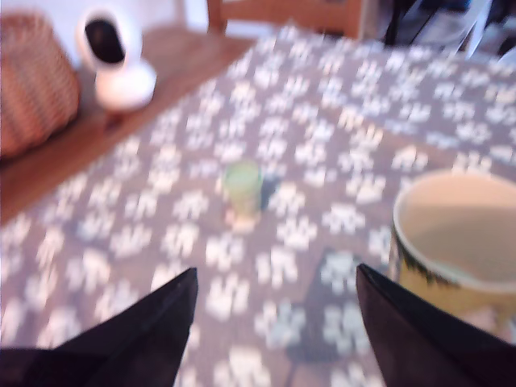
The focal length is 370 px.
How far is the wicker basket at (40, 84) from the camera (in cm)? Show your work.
Real span ≈ 16.1 cm
Edges: (39, 143), (40, 15)
Span in pixels = √((40 − 39)² + (143 − 15)²) = 128 px
Distance = focal length × real span ÷ span in pixels = 370 × 16.1 ÷ 128 = 46.5 cm
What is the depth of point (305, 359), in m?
0.235
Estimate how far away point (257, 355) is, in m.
0.240
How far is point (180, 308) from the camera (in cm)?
11.3
